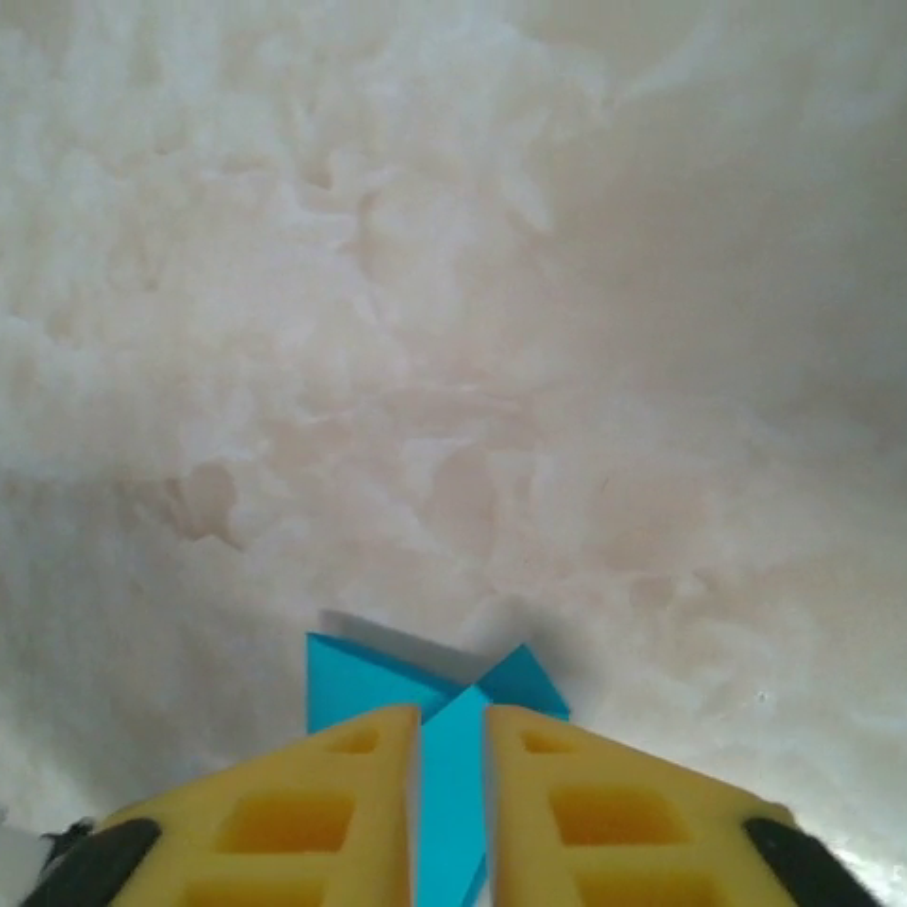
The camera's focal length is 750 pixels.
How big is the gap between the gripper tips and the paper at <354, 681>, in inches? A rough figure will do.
4in in a straight line.
